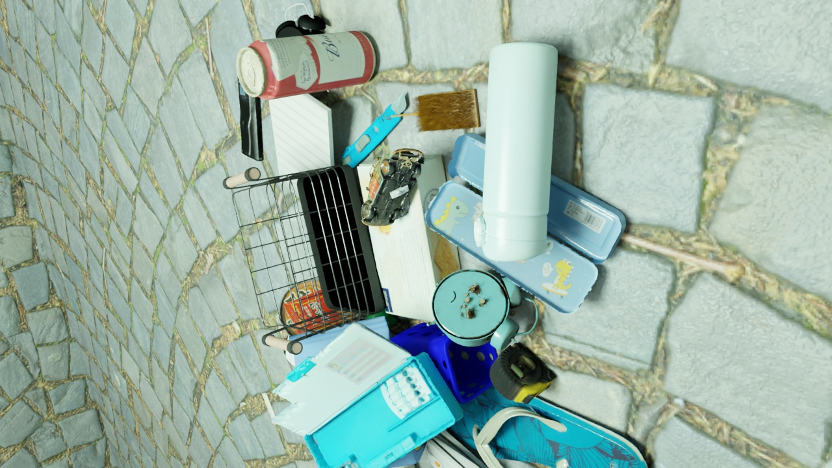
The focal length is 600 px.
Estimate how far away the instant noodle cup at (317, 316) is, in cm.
96.2
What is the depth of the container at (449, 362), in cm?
77.6
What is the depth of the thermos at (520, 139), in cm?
58.5
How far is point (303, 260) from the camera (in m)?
0.752
